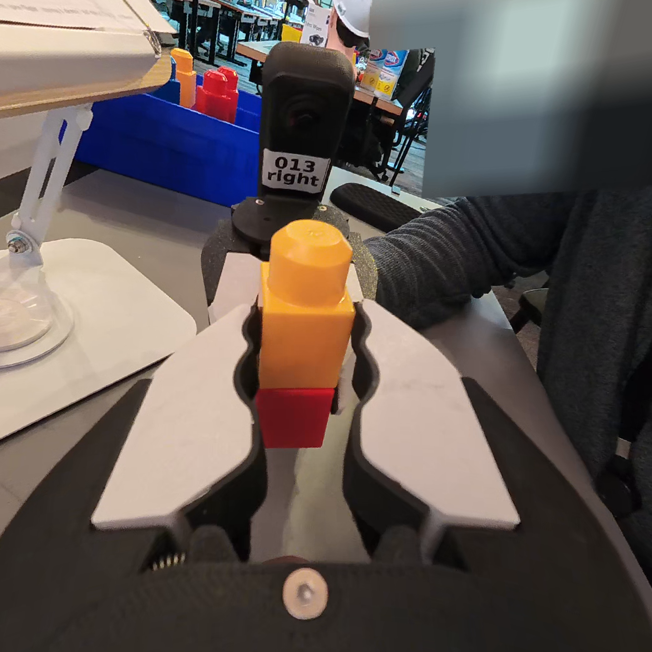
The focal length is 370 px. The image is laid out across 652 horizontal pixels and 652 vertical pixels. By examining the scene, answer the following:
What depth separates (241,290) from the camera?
0.182 metres

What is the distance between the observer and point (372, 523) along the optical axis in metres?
0.073

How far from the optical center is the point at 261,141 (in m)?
0.206

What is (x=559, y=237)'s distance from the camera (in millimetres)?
420

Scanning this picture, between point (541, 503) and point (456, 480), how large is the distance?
14 millimetres

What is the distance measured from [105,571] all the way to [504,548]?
0.061 meters

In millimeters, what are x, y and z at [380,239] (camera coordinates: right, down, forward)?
(56, -93, 401)

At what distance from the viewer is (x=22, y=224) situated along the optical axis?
10.55 inches

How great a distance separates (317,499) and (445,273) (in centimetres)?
28.2

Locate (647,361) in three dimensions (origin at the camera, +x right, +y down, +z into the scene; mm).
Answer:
(247, 28, 296)

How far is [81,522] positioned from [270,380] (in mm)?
79

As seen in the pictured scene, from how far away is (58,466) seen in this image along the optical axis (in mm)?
67

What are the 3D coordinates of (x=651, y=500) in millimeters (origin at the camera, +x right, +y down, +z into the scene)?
(245, 133, 287)

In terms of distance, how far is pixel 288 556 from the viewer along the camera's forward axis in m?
0.195

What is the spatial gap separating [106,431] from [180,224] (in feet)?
1.280

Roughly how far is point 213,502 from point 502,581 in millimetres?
48

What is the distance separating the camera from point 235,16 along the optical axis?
4725mm

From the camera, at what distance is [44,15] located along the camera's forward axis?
0.155 meters
